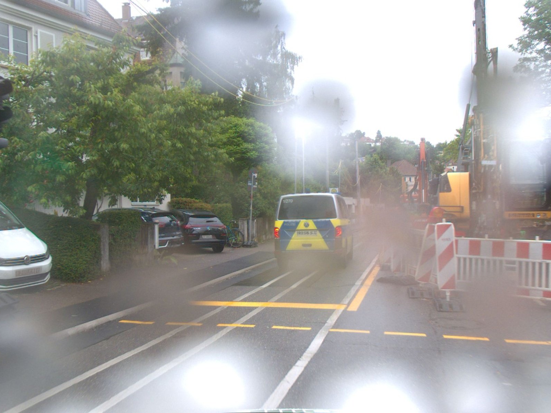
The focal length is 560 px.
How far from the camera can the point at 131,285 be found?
11.4m

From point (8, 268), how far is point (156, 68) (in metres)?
6.47

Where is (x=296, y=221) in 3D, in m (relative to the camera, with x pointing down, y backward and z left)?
(0.36, -13.93, -0.52)

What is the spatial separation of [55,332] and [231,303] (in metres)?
3.33

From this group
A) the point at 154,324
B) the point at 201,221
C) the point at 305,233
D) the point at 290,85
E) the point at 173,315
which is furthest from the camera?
the point at 290,85

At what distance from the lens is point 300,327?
292 inches

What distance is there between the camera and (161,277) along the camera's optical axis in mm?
12946

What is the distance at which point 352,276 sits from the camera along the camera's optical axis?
13053mm

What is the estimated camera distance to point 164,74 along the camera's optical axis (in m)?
13.7

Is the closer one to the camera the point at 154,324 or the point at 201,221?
the point at 154,324

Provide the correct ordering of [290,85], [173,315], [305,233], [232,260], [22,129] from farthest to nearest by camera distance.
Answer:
[290,85] > [232,260] > [305,233] > [22,129] > [173,315]

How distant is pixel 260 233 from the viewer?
2566 centimetres

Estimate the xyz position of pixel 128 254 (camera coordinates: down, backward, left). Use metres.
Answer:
(1.12, -13.36, 3.54)

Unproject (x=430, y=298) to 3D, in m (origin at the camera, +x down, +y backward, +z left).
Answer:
(1.51, -9.66, -2.68)

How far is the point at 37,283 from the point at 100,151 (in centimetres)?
271

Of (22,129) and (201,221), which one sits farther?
(201,221)

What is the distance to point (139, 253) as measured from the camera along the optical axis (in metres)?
14.1

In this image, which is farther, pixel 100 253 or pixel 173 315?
pixel 100 253

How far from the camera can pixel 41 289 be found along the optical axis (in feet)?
34.3

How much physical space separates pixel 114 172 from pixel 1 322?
6.54 m

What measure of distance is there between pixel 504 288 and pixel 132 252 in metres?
8.39

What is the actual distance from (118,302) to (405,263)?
6053 millimetres

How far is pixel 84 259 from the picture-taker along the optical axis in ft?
38.1
